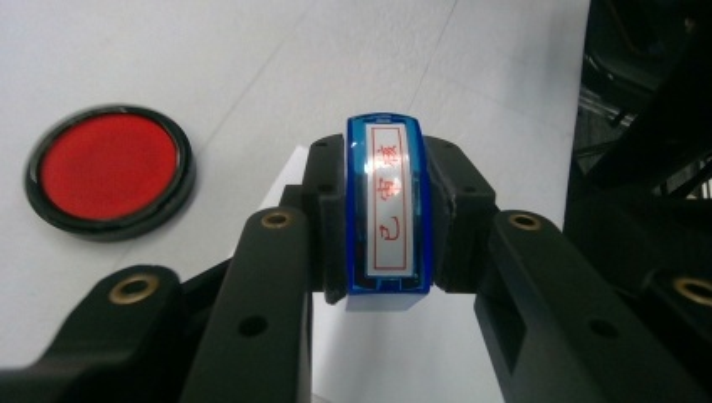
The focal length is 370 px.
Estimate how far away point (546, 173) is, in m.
0.223
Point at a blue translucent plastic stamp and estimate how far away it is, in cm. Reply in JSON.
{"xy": [388, 249], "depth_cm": 9.2}
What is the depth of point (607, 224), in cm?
23.9
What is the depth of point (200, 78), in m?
0.211
